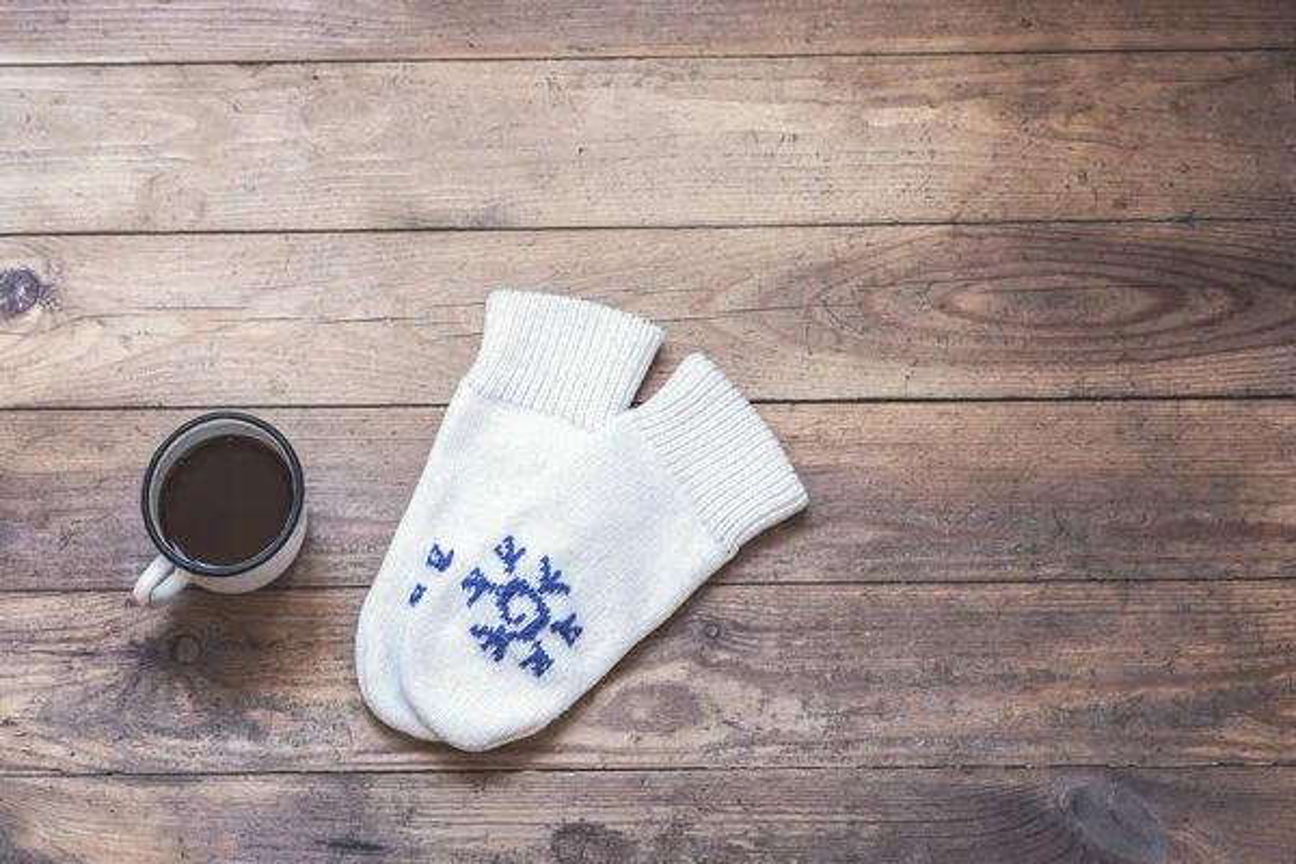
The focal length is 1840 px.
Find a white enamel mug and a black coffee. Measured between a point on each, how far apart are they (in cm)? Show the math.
White enamel mug: at (201, 573), depth ≈ 92.3 cm
Black coffee: at (225, 500), depth ≈ 94.5 cm
Difference in the image plane ≈ 3.7 cm
Depth difference = 94.5 - 92.3 = 2.2 cm
Distance = √(difference in the image plane² + depth difference²) = √(3.7² + 2.2²) = 4.3 cm
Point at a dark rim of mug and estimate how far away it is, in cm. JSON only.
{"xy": [264, 551], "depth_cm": 93.2}
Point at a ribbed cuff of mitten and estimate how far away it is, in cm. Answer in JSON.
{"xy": [562, 355], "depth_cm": 100.6}
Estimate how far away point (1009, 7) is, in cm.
106.0
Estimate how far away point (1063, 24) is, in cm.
106.0
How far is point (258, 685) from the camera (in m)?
0.98
